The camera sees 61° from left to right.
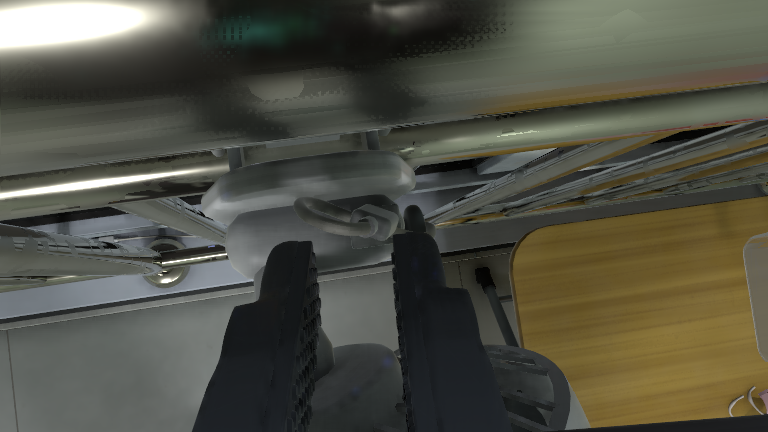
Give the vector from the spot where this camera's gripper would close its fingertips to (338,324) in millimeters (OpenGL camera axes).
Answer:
(-76, -183, -1017)

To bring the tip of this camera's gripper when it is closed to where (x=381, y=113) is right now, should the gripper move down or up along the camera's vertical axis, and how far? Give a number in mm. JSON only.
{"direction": "up", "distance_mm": 29}

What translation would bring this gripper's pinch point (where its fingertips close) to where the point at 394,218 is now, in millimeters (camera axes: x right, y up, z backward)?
(10, 13, -19)

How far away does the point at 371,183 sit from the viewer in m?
0.18

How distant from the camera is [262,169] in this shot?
15.7cm

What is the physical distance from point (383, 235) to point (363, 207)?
1.1cm

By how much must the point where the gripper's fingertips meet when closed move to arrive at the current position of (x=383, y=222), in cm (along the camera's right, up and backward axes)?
(0.7, 1.2, -1.1)

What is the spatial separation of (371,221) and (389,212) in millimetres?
18

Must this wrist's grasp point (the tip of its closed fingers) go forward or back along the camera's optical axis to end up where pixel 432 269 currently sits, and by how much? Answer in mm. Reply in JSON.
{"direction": "back", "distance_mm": 23}

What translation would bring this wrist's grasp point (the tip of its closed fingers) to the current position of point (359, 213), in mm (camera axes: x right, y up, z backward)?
(1, 15, -12)

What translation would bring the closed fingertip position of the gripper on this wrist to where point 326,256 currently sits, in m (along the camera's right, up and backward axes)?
(-0.011, 0.002, -0.037)

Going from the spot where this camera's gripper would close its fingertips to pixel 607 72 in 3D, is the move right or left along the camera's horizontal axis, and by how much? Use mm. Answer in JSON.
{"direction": "right", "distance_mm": 40}

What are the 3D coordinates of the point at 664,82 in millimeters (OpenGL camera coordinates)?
(44, 21, -102)

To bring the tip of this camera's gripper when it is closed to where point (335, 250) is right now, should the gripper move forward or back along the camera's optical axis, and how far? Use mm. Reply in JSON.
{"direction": "forward", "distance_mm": 37}

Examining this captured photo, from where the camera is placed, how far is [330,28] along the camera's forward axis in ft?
0.26

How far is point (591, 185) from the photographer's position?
66.1 cm

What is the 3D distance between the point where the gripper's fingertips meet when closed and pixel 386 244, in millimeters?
38

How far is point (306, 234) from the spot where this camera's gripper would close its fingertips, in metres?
0.04

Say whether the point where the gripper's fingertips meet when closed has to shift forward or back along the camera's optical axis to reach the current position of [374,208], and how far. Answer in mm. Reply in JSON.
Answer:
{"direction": "forward", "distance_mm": 22}
